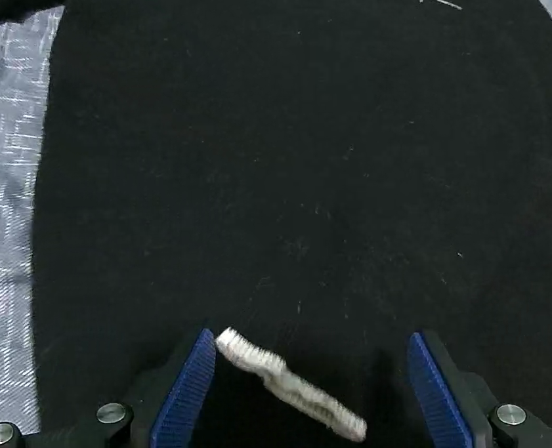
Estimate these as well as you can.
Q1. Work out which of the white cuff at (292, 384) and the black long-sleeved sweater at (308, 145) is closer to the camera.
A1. white cuff

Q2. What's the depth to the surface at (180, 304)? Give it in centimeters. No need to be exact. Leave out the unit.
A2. 15

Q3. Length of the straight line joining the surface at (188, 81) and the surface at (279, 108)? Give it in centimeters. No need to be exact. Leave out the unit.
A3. 5

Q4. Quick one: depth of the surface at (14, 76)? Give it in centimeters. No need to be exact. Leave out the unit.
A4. 17

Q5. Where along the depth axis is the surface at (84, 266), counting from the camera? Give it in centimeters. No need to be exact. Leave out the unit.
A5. 14

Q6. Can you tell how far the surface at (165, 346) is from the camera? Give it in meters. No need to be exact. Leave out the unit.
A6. 0.14

